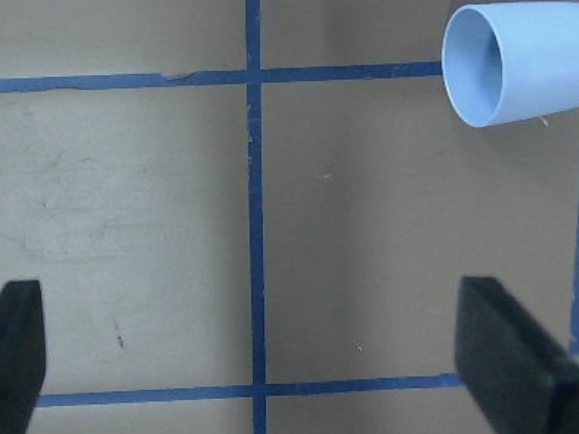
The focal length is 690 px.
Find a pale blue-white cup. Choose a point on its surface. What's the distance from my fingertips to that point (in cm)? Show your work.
Where the fingertips would meet: at (249, 293), depth ≈ 15.9 cm
Pale blue-white cup: at (520, 61), depth ≈ 40.5 cm
Forward = object depth - fingertip depth = 40.5 - 15.9 = 24.6 cm
Right of the fingertips ≈ 17.7 cm
Down from the fingertips ≈ -7.7 cm
Straight-line distance = √(forward² + right² + down²) = √(24.6² + 17.7² + (-7.7)²) = 31.3 cm
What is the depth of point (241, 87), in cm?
48.0
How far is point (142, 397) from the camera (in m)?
0.52
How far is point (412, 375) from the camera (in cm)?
52.1
